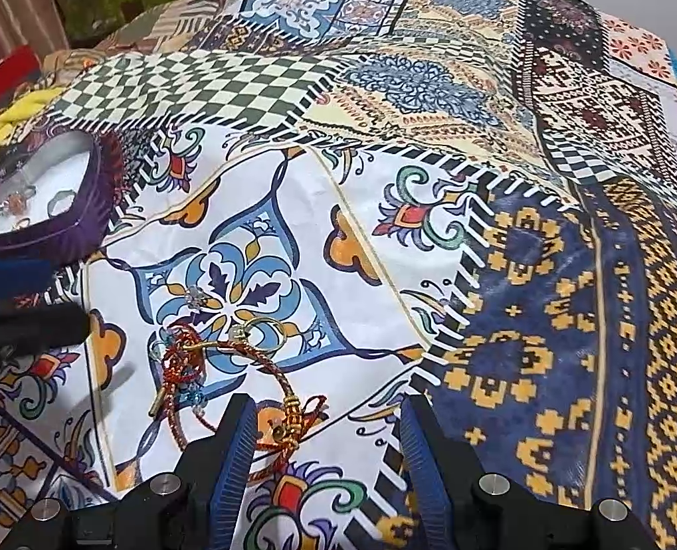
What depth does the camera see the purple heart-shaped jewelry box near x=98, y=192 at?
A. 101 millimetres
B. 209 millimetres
B
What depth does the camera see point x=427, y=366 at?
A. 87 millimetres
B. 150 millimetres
B
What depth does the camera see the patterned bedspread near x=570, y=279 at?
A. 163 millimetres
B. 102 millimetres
A
